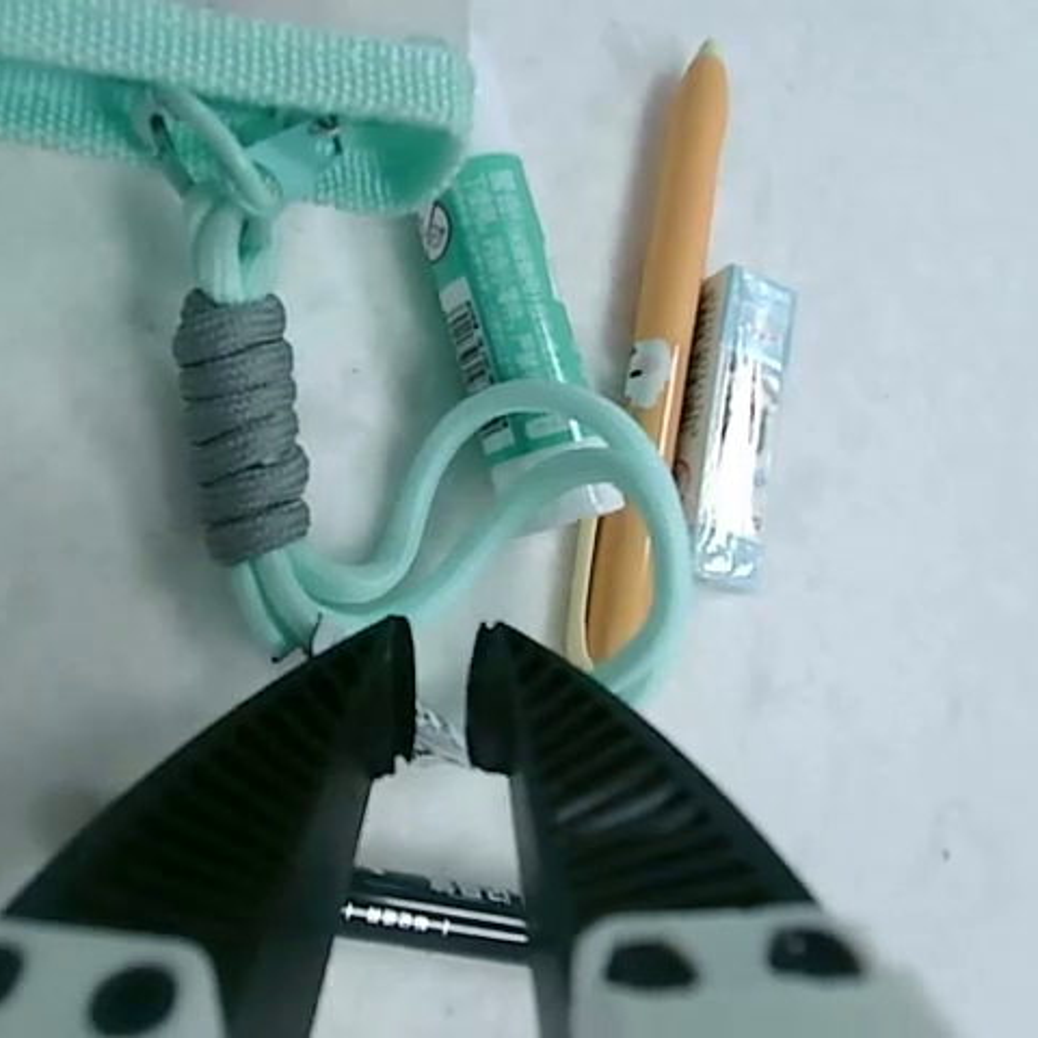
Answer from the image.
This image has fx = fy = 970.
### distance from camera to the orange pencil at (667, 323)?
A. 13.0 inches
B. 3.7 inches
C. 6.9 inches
C

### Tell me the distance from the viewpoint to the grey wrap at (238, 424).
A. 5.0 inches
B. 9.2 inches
A

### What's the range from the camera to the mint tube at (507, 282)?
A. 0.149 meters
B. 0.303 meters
A

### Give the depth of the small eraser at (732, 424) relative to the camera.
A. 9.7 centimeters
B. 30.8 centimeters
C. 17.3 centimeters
C

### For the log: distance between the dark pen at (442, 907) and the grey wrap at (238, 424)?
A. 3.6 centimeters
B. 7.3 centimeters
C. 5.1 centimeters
B

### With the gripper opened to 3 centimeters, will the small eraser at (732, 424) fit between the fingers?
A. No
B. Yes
B

